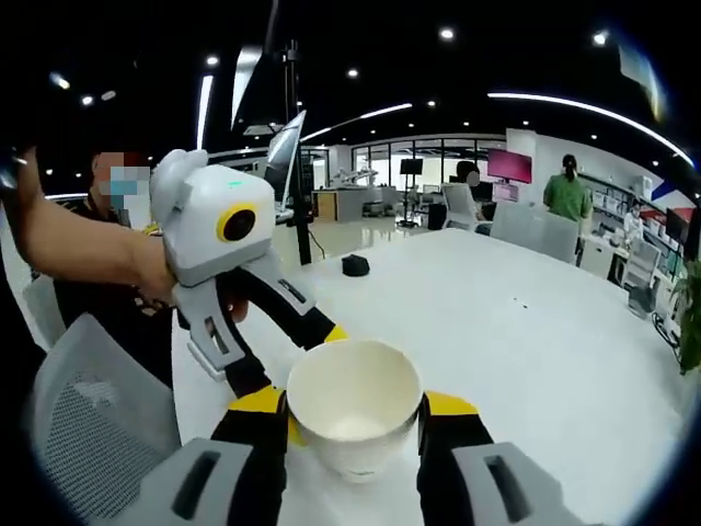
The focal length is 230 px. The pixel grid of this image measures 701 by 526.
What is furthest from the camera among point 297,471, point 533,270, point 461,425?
point 533,270

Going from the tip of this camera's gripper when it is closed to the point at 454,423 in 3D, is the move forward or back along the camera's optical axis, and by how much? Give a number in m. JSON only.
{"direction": "back", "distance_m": 0.058}

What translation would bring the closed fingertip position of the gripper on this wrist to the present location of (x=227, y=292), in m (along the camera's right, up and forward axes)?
(-0.111, 0.045, 0.039)

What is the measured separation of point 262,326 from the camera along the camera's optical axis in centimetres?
37.3

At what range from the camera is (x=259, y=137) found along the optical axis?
4.40 m

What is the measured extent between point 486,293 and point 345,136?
5.97 metres

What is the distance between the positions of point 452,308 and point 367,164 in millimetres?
5656

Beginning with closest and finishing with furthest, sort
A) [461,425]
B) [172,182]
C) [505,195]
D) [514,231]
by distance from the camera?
[461,425] → [172,182] → [514,231] → [505,195]

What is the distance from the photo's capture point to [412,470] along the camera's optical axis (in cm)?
15.3

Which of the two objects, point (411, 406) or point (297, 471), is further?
point (297, 471)

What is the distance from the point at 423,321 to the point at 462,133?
220.20 inches

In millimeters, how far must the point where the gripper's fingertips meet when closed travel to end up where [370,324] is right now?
251

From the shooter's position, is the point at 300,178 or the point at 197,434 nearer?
the point at 197,434

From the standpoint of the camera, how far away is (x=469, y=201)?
1774mm

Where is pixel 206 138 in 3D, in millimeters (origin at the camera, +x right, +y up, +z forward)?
(-3190, 3103, 3644)

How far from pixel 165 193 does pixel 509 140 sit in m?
5.11

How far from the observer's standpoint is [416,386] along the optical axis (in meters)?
0.10

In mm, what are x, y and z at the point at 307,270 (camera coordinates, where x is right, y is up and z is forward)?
(-116, 24, 605)

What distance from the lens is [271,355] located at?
0.31 metres

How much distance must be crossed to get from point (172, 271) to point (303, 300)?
109mm

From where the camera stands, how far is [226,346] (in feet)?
0.42

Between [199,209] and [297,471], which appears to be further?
[297,471]

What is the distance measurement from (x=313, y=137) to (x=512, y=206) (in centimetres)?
551.4

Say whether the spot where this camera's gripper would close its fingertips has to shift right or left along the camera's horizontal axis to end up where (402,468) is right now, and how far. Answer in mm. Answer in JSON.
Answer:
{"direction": "right", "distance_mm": 36}

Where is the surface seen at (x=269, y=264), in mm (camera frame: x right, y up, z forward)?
(-66, 12, 181)

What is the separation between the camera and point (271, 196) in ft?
0.46

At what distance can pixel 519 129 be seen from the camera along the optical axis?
2860 millimetres
